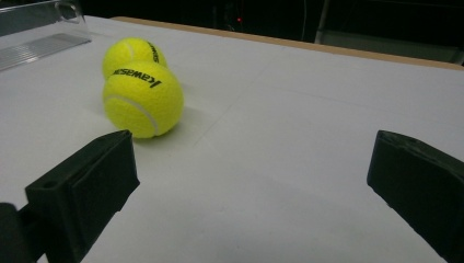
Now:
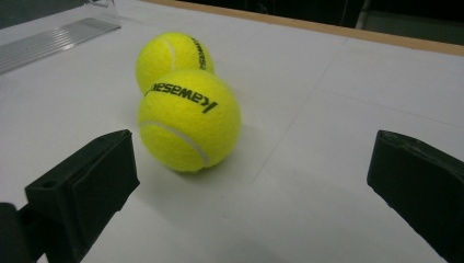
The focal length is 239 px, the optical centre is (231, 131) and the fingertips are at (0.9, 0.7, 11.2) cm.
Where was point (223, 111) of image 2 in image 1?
[166, 87]
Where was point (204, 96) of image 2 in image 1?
[151, 76]
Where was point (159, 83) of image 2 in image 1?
[118, 69]
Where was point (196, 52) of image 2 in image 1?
[151, 52]
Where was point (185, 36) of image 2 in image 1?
[142, 40]
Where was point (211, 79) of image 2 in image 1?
[158, 66]
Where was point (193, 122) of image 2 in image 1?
[142, 94]
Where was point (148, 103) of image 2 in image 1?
[109, 83]
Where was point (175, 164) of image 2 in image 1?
[131, 129]
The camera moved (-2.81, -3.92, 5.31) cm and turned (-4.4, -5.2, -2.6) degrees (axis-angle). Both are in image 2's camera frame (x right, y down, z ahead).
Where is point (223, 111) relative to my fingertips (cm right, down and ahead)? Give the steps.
Match in image 1: (166, 87)
Lens distortion: small
Corrected for the turn = (166, 87) rotated by (4.4, 5.2, 2.6) degrees = (190, 66)
Disparity in y = 66 - 111 = -45 px
Pixels from centre = 66 - 131 = -65 px
Depth = (focal length × move down - pixels from centre × move ahead) / disparity = (239 × (-3.92) - (-65) × 5.31) / (-45) = (-936.88 - (-345.15)) / (-45) = -591.73 / (-45) = 13.1 cm
Right of the camera = (x - centre x) × depth / focal length = (223 - 231) × 13.1 / 239 = -0.4 cm
Down from the camera = (y - centre y) × depth / focal length = (111 - 131) × 13.1 / 239 = -1.1 cm
Offset = (right, down, depth) - fingertips = (-0.4, -1.1, 13.1) - (0.9, 0.7, 11.2) = (-1.3, -1.8, 1.9) cm
Between the fingers? no
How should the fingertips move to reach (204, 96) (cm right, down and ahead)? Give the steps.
Match in image 1: (151, 76)
Lens distortion: small
Corrected for the turn = (151, 76) rotated by (4.4, 5.2, 2.6) degrees = (176, 55)
Disparity in y = 55 - 96 = -41 px
Pixels from centre = 55 - 131 = -76 px
Depth = (focal length × move down - pixels from centre × move ahead) / disparity = (239 × (-3.92) - (-76) × 5.31) / (-41) = (-936.88 - (-403.56)) / (-41) = -533.32 / (-41) = 13.0 cm
Right of the camera = (x - centre x) × depth / focal length = (204 - 231) × 13.0 / 239 = -1.5 cm
Down from the camera = (y - centre y) × depth / focal length = (96 - 131) × 13.0 / 239 = -1.9 cm
Offset = (right, down, depth) - fingertips = (-1.5, -1.9, 13.0) - (0.9, 0.7, 11.2) = (-2.4, -2.6, 1.8) cm
Between the fingers? no
